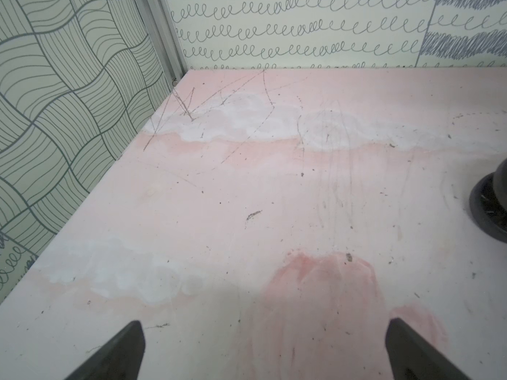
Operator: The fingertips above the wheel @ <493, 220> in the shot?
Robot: No
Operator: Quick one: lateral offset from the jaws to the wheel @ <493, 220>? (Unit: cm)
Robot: Right by 15.7 centimetres
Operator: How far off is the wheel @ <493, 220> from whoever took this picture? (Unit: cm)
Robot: 16.8 centimetres
